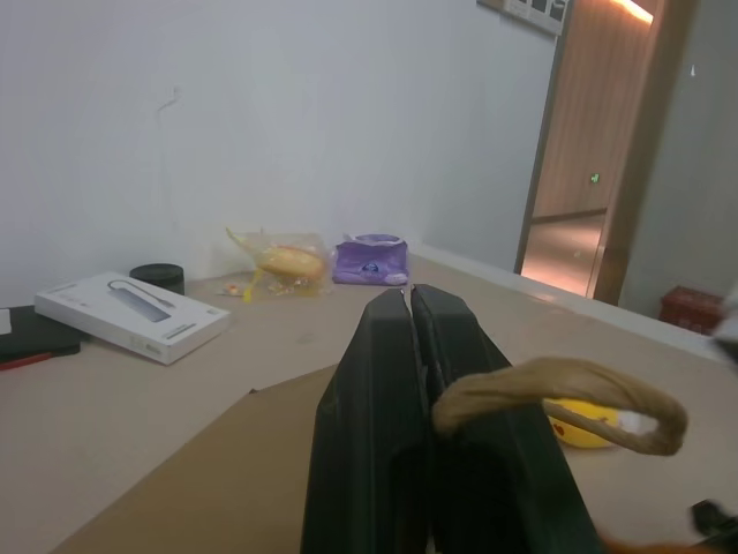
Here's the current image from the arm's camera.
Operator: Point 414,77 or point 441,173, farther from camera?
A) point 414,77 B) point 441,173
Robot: B) point 441,173
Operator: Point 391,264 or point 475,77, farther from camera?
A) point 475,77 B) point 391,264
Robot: A) point 475,77
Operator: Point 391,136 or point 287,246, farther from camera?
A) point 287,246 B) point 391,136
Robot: B) point 391,136
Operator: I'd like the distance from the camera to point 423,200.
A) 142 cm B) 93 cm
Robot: B) 93 cm
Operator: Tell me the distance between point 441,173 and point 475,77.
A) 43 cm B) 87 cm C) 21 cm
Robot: C) 21 cm
